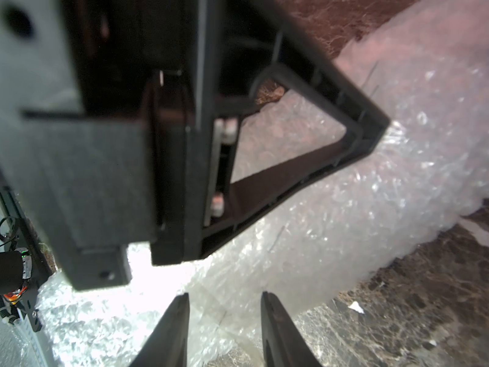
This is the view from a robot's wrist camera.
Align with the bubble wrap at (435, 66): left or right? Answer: right
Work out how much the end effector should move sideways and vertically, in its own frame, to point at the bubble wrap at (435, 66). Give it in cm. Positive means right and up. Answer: [8, 9]
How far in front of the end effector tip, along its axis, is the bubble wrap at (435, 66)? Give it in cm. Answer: 3
